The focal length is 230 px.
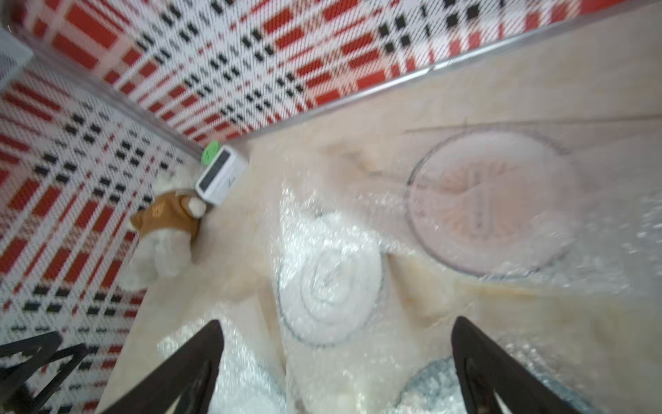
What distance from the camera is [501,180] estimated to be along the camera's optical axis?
0.958 feet

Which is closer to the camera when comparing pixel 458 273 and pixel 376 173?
pixel 458 273

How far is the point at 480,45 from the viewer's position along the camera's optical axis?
1.346 feet

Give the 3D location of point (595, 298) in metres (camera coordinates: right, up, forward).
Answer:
(0.242, -0.080, 0.211)

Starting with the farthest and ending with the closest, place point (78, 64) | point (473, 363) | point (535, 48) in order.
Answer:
1. point (78, 64)
2. point (535, 48)
3. point (473, 363)

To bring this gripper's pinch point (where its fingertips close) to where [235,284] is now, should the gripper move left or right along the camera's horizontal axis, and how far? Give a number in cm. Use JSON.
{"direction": "left", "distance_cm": 18.9}

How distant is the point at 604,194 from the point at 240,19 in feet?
1.88

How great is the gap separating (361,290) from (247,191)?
0.39 m

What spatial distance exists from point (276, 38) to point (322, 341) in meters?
0.50

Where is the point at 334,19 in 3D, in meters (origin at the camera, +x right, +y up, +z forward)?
(0.006, 0.305, 0.409)

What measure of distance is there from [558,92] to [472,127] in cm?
10.2

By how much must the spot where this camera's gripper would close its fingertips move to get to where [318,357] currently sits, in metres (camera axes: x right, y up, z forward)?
(-0.017, -0.140, 0.216)

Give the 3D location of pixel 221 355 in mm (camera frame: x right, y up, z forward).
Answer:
(-46, -59, 97)

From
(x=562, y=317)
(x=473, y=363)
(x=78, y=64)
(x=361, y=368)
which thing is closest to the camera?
(x=473, y=363)

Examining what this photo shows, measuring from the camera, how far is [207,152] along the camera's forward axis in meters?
0.69

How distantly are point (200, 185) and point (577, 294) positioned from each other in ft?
2.35

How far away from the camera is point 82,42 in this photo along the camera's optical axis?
1.616 feet

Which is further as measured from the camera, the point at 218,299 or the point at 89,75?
the point at 89,75

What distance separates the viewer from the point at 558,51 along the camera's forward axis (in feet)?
1.10

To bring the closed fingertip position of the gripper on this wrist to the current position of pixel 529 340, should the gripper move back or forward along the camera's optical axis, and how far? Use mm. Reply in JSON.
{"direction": "forward", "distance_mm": 125}

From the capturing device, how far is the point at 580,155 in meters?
0.26

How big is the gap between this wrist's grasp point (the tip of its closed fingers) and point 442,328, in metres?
0.22

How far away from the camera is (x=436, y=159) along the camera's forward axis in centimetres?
35.0

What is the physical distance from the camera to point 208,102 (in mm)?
596

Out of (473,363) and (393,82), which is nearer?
(473,363)

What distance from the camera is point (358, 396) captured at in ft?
0.88

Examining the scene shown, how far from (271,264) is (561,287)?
0.39 metres
